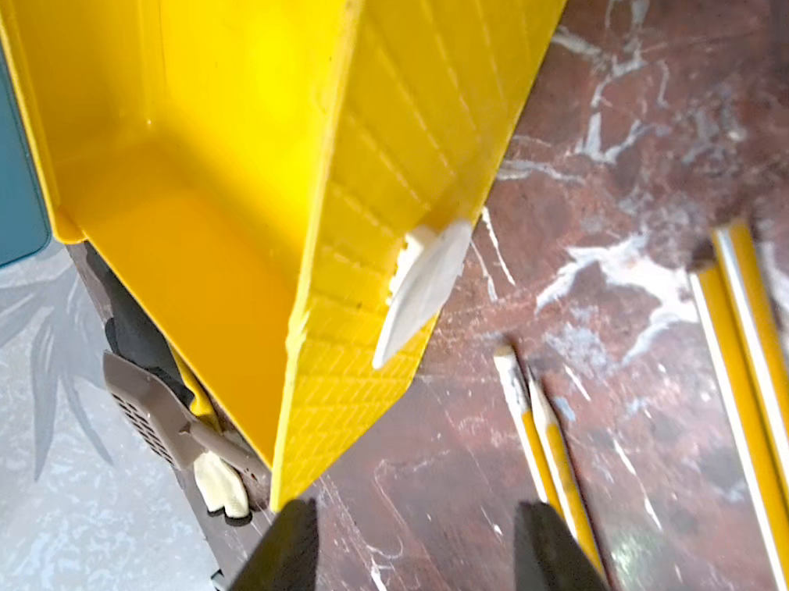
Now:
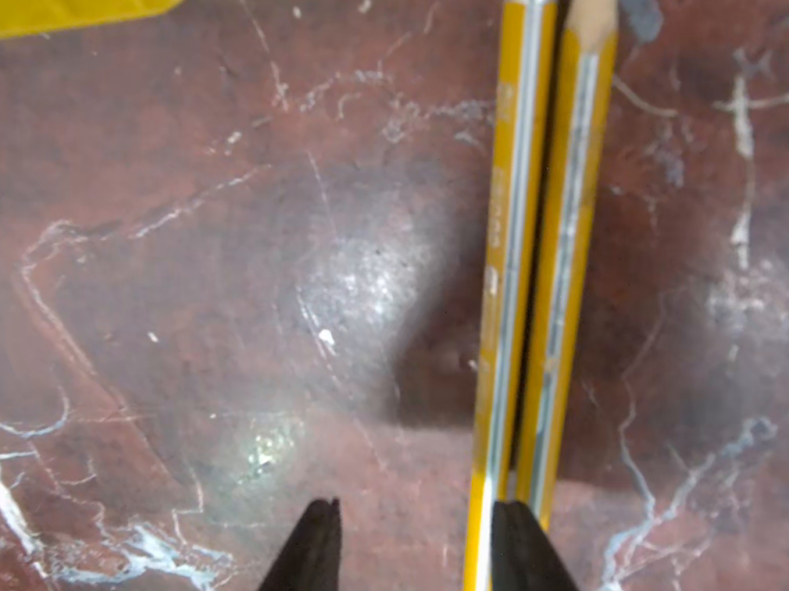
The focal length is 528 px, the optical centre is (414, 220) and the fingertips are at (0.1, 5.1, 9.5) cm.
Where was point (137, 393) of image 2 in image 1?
[428, 545]
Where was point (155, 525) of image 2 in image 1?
out of view
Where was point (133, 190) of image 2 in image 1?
[408, 451]
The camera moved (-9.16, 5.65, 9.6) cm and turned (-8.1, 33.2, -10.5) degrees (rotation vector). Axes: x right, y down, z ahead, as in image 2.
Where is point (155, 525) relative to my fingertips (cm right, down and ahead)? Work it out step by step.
Same point in image 1: out of view, so can't triangulate
Estimated depth ~ 15.0 cm
Right of the camera ~ -7.4 cm
Down from the camera ~ 8.1 cm
From the fingertips = (right, down, depth) - fingertips = (-7.4, 8.1, 15.0) - (0.1, 5.1, 9.5) = (-7.5, 3.0, 5.5) cm
Between the fingers? no
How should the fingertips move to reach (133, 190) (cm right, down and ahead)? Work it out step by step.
Same point in image 1: (408, 451)
Lens distortion: small, but non-square pixels can throw off triangulation
Estimated depth ~ 10.8 cm
Right of the camera = (x - centre x) * depth / focal length = (133 - 414) * 10.8 / 528 = -5.7 cm
Down from the camera = (y - centre y) * depth / focal length = (190 - 220) * 10.8 / 528 = -0.6 cm
From the fingertips = (right, down, depth) - fingertips = (-5.7, -0.6, 10.8) - (0.1, 5.1, 9.5) = (-5.8, -5.7, 1.3) cm
Between the fingers? no
